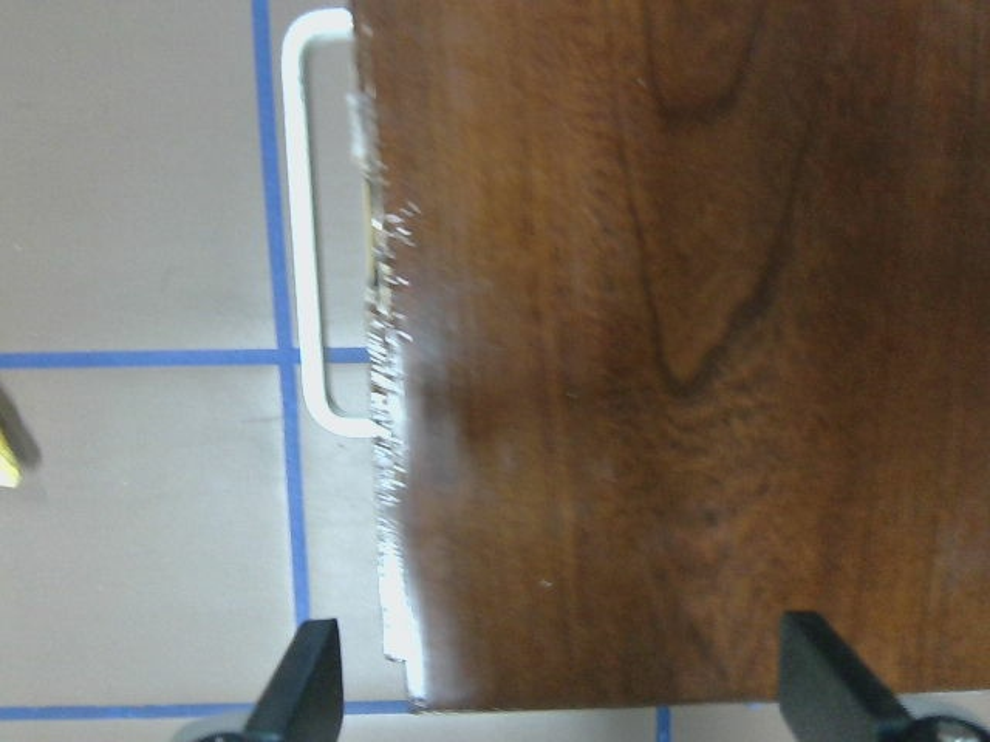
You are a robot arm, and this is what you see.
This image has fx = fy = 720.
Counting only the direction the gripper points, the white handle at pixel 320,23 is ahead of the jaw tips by 13.7 cm.
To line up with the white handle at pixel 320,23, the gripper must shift left.
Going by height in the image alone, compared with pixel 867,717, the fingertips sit higher.
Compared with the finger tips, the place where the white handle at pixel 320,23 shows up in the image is higher.
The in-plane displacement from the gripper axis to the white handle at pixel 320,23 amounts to 8.2 cm to the left and 17.8 cm up.
